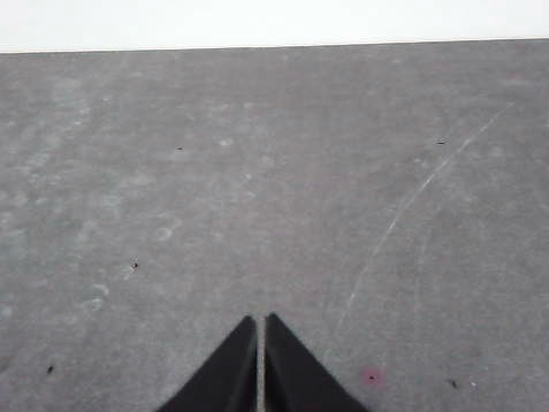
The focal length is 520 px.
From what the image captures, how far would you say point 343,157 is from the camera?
1.423 feet

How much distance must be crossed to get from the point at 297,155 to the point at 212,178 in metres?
0.077

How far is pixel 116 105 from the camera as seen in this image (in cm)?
53.7

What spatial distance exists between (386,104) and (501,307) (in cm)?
28.3

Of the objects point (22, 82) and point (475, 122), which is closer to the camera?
point (475, 122)

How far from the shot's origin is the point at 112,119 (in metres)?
0.510

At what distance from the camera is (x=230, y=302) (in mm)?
294

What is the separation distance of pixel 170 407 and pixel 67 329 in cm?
22.2

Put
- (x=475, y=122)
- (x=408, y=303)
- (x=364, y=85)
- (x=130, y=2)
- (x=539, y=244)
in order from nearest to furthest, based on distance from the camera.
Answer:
(x=408, y=303), (x=539, y=244), (x=475, y=122), (x=364, y=85), (x=130, y=2)

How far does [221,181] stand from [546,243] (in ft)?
0.749

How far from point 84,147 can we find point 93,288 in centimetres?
19.3

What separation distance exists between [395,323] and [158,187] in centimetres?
21.2

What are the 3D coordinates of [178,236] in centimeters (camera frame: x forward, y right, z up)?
(34.7, -6.4, -2.1)

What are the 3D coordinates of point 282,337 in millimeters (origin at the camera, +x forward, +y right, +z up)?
(108, 2, -27)

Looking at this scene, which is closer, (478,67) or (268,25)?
(478,67)

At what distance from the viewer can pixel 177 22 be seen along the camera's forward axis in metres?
0.659

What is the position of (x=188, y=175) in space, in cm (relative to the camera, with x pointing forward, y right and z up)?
(41.6, -7.0, 2.5)

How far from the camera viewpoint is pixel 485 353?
26.2 centimetres

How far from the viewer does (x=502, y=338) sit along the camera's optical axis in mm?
270

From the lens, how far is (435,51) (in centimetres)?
65.4

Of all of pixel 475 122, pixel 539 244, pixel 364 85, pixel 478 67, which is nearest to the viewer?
pixel 539 244

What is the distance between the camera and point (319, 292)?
0.300m

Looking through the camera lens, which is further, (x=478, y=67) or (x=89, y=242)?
(x=478, y=67)
